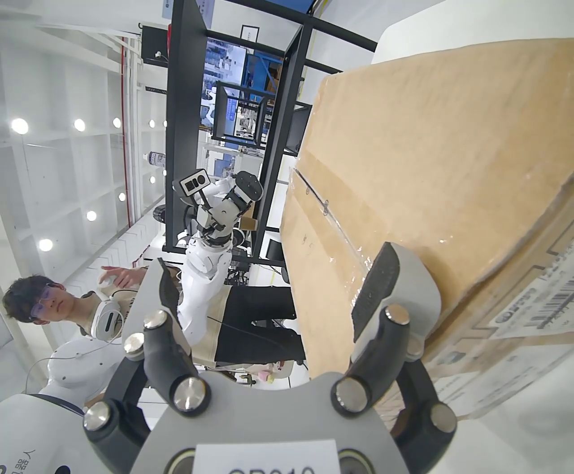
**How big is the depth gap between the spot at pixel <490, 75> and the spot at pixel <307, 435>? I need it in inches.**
1.0

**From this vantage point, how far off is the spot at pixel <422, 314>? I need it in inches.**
2.9

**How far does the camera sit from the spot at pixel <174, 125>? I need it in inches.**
24.2

